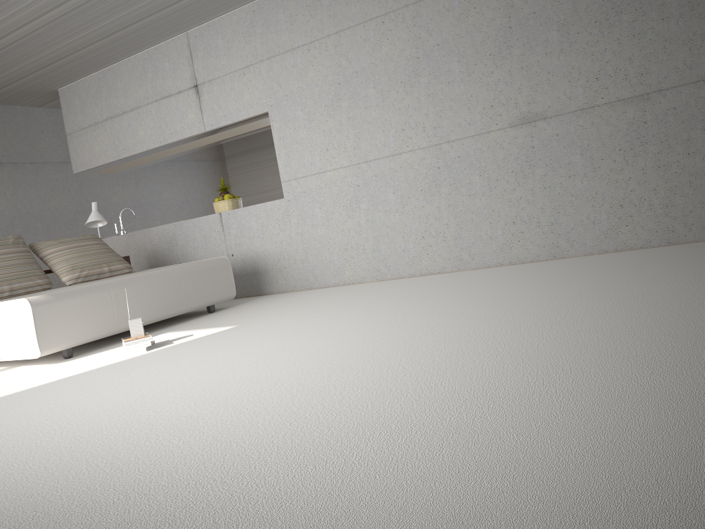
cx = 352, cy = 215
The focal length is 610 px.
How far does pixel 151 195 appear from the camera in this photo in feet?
34.6

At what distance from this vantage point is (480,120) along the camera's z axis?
17.7 feet

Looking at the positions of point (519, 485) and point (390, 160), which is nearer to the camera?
point (519, 485)

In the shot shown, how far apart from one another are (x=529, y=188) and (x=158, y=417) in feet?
12.3

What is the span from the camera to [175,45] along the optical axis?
7.16 m

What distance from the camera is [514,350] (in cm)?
246

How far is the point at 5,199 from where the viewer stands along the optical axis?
27.5 feet

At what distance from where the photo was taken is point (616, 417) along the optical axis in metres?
1.60

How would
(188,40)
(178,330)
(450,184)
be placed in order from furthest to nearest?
(188,40), (450,184), (178,330)

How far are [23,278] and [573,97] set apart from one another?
16.9ft

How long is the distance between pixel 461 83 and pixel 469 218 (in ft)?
3.98

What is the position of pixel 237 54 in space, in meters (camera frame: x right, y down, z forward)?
(-1.27, -1.77, 6.71)

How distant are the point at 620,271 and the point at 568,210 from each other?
123cm

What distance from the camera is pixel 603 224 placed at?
4947 millimetres

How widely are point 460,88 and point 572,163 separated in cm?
118

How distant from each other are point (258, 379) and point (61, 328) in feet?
8.08

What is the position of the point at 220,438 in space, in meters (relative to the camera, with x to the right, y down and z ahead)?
(-0.44, 0.75, 2.04)

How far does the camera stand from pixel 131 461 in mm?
1978

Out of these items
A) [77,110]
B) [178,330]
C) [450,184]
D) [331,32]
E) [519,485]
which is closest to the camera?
[519,485]

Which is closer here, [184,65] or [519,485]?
[519,485]

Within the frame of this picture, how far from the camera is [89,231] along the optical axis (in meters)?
9.42

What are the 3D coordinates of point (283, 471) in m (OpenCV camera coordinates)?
(-0.19, 0.70, 1.66)

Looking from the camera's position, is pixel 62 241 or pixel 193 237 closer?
pixel 62 241
